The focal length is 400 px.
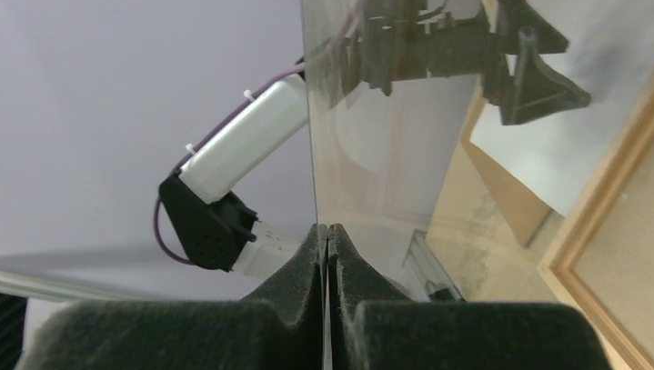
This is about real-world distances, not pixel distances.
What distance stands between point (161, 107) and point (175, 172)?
14.35 inches

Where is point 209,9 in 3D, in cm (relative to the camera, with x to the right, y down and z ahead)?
(-21.0, -31.4, 71.1)

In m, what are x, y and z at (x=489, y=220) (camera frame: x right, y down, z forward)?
(0.234, 0.051, 0.563)

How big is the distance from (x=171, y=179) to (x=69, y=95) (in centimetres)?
46.6

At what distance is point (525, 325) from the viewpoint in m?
0.03

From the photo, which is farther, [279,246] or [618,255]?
[279,246]

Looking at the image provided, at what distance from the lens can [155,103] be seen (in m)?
0.75

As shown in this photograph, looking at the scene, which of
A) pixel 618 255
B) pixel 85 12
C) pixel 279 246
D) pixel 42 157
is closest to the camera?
pixel 618 255

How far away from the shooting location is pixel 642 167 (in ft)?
1.11

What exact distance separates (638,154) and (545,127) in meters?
0.14

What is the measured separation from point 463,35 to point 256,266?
35.1 centimetres

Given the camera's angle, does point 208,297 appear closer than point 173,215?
No

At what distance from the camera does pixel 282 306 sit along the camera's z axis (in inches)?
2.91

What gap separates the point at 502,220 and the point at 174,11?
2.137ft

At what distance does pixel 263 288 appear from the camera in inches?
3.39

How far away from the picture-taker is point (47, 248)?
0.82 m

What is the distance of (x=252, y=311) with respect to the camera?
0.03 metres

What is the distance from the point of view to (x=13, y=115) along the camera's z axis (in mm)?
751

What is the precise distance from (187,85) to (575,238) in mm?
668

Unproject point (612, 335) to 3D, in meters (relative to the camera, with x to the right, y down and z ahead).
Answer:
(0.241, 0.127, 0.325)

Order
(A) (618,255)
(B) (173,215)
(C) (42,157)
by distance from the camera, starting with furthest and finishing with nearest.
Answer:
(C) (42,157), (B) (173,215), (A) (618,255)

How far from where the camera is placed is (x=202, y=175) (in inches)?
17.49
